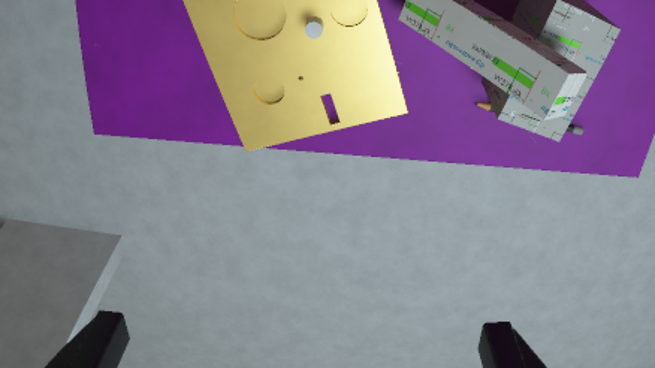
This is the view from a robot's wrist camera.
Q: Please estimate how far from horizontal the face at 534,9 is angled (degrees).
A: 90
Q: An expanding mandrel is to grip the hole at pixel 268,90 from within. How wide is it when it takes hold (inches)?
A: 1.3
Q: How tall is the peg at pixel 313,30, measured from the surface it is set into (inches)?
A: 0.7
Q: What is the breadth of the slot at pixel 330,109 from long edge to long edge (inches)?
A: 0.4
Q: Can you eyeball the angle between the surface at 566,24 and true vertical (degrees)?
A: 90
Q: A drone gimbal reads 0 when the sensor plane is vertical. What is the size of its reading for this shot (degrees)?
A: 55
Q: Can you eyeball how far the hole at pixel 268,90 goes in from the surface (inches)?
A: 0.3
